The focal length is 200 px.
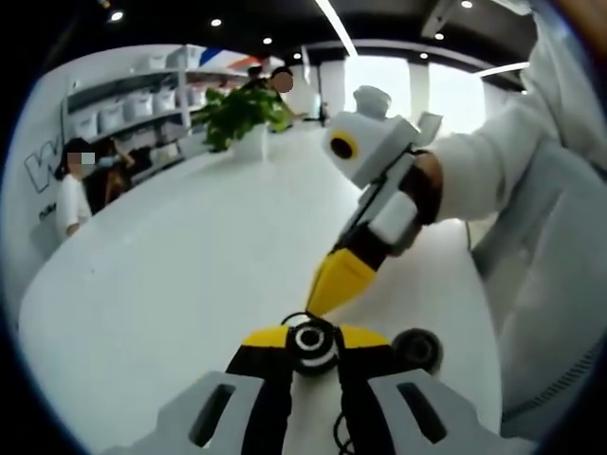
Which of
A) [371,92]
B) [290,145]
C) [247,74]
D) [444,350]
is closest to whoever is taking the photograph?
[444,350]

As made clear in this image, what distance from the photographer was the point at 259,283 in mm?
193

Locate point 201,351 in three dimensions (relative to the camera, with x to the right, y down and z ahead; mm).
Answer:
(-90, 99, 128)

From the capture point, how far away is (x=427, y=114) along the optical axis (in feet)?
2.72

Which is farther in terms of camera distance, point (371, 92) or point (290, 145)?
point (290, 145)

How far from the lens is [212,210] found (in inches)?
13.60

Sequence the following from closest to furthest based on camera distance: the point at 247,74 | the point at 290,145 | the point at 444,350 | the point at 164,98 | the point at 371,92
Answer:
the point at 444,350 < the point at 371,92 < the point at 290,145 < the point at 164,98 < the point at 247,74

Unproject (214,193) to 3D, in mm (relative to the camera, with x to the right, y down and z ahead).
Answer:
(-219, -88, 423)

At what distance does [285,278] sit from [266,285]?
2.1cm

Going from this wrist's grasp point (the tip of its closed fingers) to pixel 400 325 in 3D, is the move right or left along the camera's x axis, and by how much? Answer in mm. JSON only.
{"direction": "right", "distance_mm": 71}

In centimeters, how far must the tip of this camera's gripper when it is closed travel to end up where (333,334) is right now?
1.6

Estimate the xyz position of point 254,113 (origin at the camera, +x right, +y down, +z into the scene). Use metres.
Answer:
(-0.183, -0.393, 0.569)

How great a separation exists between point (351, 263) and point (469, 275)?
166 mm

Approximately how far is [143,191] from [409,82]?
17.191ft

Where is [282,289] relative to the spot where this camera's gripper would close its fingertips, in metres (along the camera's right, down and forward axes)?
(-0.030, -0.004, 0.070)

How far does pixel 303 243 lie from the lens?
24.5 cm

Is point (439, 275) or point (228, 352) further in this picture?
point (439, 275)

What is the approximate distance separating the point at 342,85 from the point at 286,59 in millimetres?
1577

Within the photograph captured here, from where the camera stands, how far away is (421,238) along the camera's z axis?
0.773ft

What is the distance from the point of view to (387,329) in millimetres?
140

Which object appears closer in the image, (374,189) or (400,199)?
(400,199)

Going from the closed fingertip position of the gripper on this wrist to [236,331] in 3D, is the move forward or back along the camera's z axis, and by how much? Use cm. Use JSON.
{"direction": "forward", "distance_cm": 3.1}

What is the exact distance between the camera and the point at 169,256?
23.7cm

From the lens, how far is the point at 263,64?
9.854 feet

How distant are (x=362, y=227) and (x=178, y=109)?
2405 mm

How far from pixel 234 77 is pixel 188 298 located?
3399 mm

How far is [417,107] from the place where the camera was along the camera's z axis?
3590mm
